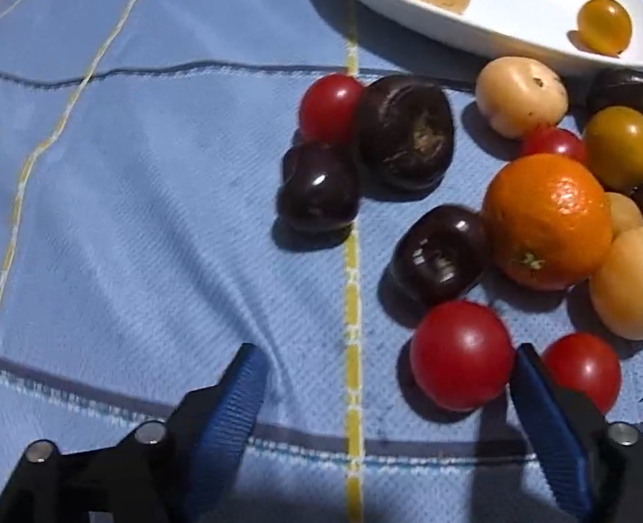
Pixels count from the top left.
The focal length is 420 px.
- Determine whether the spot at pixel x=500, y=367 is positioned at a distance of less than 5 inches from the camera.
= yes
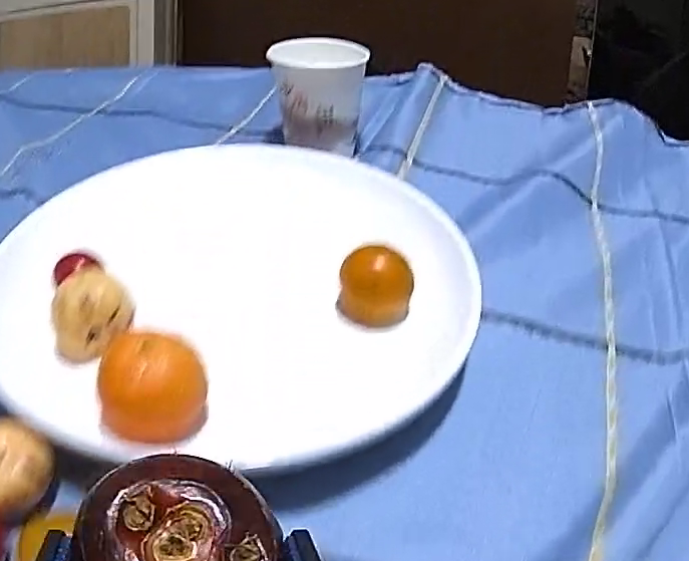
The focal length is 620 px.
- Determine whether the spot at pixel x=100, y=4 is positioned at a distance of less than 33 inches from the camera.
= no
